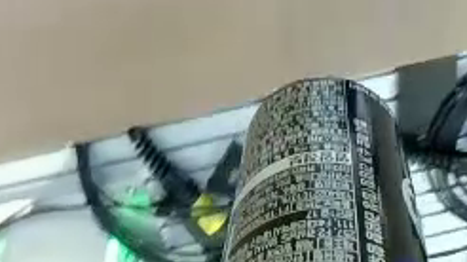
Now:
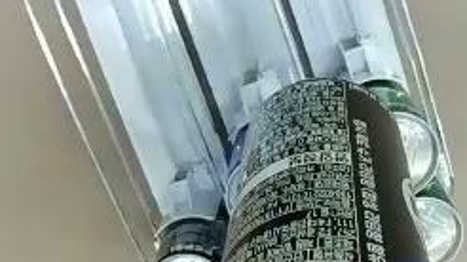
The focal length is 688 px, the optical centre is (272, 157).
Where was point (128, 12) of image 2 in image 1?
out of view
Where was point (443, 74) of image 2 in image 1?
out of view
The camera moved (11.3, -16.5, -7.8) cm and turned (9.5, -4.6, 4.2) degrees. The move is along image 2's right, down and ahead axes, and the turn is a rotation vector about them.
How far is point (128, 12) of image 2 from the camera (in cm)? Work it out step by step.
Match in image 1: out of view, so can't triangulate
Depth ≈ 48.7 cm
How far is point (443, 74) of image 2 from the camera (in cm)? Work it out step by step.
Match in image 1: out of view, so can't triangulate
Depth ≈ 50.9 cm
